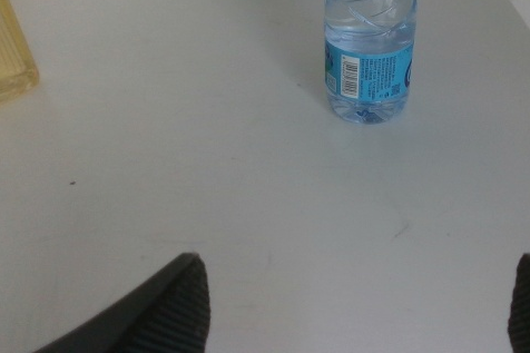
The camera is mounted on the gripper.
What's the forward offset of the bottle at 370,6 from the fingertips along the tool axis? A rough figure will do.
0.24 meters
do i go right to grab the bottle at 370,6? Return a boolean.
true
